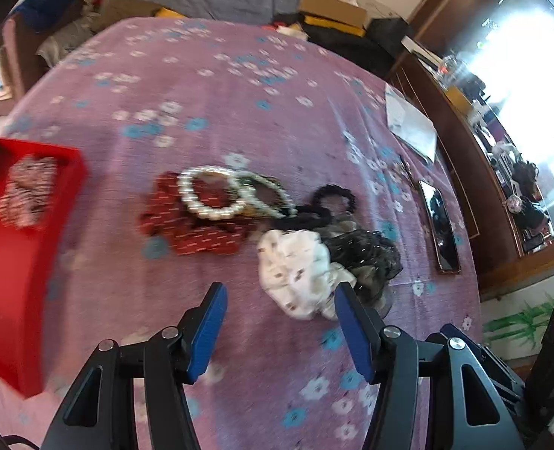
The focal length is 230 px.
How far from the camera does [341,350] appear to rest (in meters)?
0.192

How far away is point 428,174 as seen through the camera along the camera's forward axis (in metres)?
0.372

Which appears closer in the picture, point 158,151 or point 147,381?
point 147,381

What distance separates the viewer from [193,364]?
0.064 m

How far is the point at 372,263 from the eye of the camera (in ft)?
0.572

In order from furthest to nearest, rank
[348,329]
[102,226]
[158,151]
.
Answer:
[158,151] → [102,226] → [348,329]

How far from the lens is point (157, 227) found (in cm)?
16.4

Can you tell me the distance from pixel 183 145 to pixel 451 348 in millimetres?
273

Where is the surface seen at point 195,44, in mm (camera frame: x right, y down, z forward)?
(-162, -353, 330)

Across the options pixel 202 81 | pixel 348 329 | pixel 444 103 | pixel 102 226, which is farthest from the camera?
pixel 444 103

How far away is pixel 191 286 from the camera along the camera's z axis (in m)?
0.177

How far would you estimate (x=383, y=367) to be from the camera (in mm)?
60

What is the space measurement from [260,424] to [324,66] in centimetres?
60.2

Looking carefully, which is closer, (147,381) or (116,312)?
(147,381)

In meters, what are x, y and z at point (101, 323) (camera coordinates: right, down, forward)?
(-0.144, 0.080, 0.136)

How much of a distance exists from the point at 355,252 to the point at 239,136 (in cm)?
18.5

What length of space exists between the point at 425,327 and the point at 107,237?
0.371m

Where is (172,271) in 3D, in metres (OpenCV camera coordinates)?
(-0.087, 0.038, 0.176)

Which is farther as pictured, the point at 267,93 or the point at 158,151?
the point at 267,93

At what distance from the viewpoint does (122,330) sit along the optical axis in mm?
141

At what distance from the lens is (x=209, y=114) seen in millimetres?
260

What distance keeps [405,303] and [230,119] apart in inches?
12.39

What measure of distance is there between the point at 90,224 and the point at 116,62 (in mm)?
318
